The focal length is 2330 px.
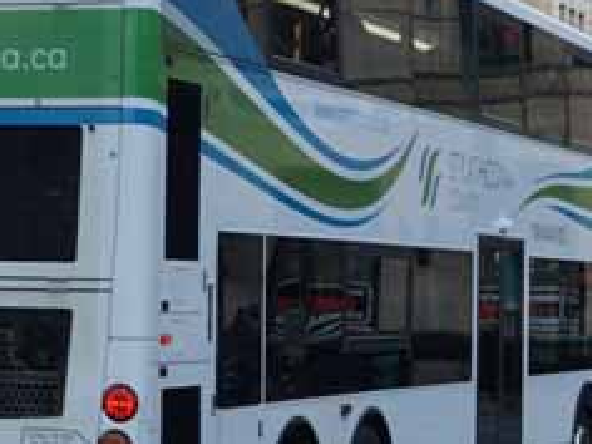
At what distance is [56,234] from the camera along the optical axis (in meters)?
10.6

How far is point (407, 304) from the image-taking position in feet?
47.8

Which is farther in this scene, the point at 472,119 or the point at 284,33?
the point at 472,119

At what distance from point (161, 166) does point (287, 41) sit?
194 centimetres

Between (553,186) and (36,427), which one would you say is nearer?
(36,427)

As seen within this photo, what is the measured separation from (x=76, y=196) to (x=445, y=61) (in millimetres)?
5085

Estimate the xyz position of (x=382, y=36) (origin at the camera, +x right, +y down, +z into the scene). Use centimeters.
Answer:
(52, -112, 1401)

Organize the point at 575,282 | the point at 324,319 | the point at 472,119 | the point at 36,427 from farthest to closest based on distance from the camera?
the point at 575,282
the point at 472,119
the point at 324,319
the point at 36,427

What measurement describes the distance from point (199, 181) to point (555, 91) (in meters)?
7.33

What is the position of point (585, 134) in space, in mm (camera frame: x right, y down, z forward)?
(2376, -720, 19128)

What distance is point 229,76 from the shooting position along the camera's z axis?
11.7 metres

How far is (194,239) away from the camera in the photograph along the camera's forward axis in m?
11.2

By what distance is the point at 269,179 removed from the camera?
12.1 m

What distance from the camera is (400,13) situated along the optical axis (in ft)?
47.0

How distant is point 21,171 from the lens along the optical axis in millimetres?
10721

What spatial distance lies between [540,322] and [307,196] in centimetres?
543

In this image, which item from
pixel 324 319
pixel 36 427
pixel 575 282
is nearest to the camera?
pixel 36 427

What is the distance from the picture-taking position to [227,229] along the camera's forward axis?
11568mm

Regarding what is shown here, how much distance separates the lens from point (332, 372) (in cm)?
1316

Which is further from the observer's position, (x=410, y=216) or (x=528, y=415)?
(x=528, y=415)

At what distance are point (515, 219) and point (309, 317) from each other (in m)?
4.35

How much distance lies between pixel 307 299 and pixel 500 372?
13.8 ft

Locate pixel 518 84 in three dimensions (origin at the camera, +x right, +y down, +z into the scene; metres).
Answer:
(1.62, -1.01, 17.02)
